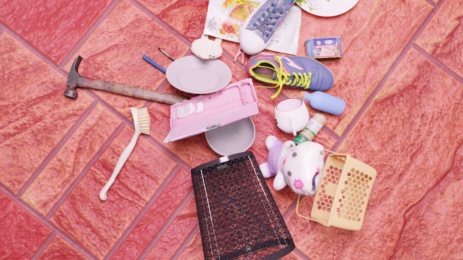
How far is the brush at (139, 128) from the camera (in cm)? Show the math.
Edge pixels: (138, 108), (105, 200)
Real size across the line of sight: about 26.0 cm
Size in pixels = sqrt((138 - 105)^2 + (200 - 108)^2) = 98 px
Focal length: about 330 px
Distance from the camera = focal length * real size / size in pixels = 330 * 26.0 / 98 = 87.6 cm
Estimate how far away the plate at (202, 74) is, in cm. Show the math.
Edge pixels: (165, 69), (230, 80)
Real size across the line of sight: about 17.5 cm
Size in pixels = sqrt((230 - 165)^2 + (80 - 69)^2) = 66 px
Distance from the camera = focal length * real size / size in pixels = 330 * 17.5 / 66 = 87.5 cm
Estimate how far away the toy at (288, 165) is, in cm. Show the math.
Edge pixels: (259, 165), (321, 178)
Real size across the line of sight: about 15.7 cm
Size in pixels = sqrt((321 - 259)^2 + (178 - 165)^2) = 63 px
Distance from the camera = focal length * real size / size in pixels = 330 * 15.7 / 63 = 82.2 cm
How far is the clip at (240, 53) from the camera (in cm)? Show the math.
Edge pixels: (239, 46), (236, 61)
Real size across the line of sight: about 4.3 cm
Size in pixels = sqrt((239 - 236)^2 + (61 - 46)^2) = 15 px
Distance from the camera = focal length * real size / size in pixels = 330 * 4.3 / 15 = 94.6 cm
